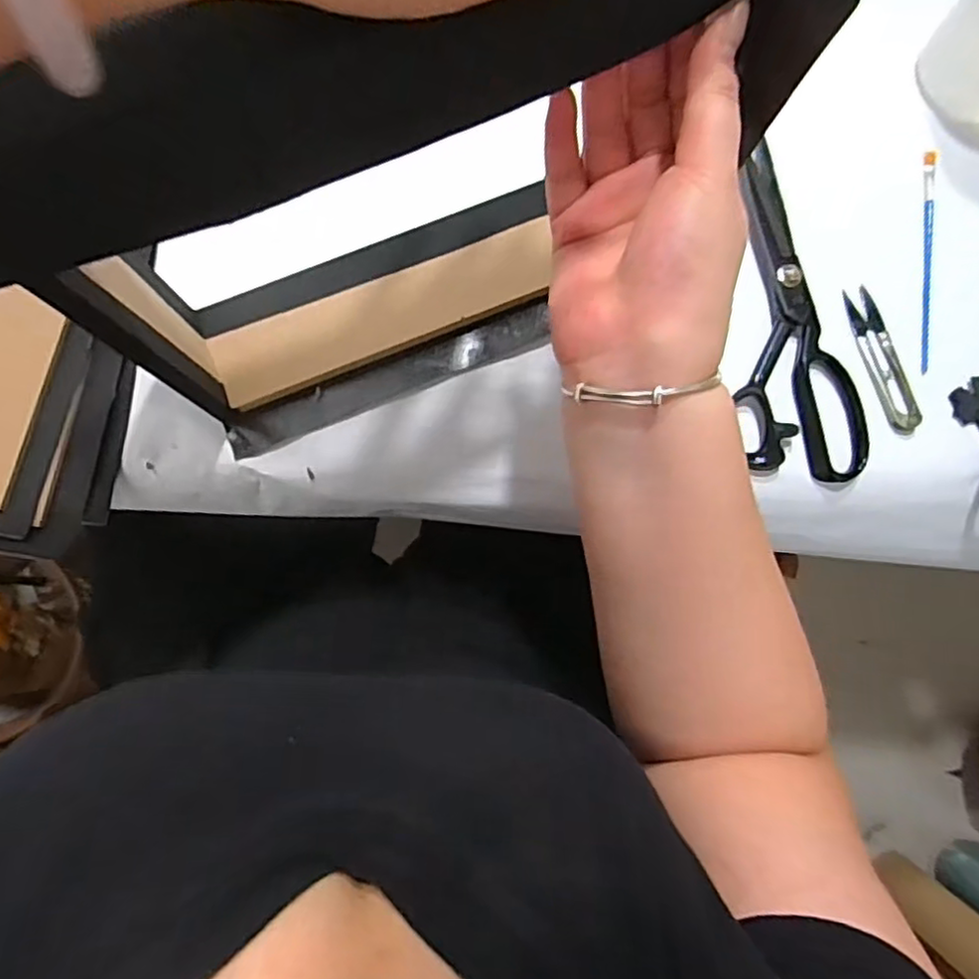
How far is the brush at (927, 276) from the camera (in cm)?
46.9
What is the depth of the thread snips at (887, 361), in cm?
45.3
